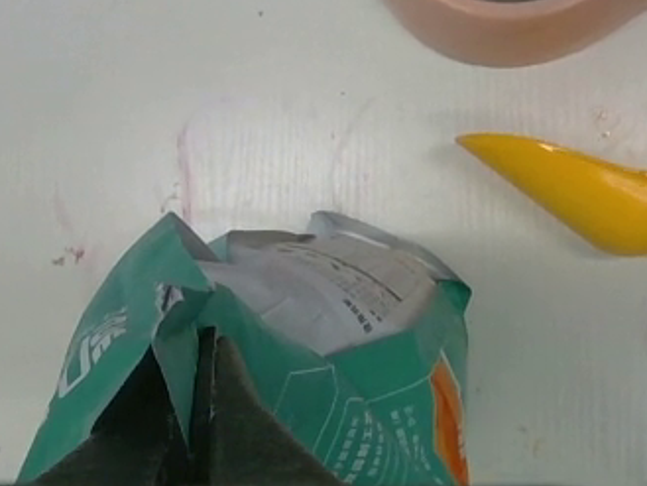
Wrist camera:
Operator: Could you check if the point at (8, 56) is closer to the camera than 900 millimetres?
Robot: yes
Operator: How far into the scene is the point at (146, 30), counting from the camera?
Robot: It's 481 millimetres away.
Operator: What distance separates the point at (594, 85) from the camera?
Robot: It's about 426 millimetres away.
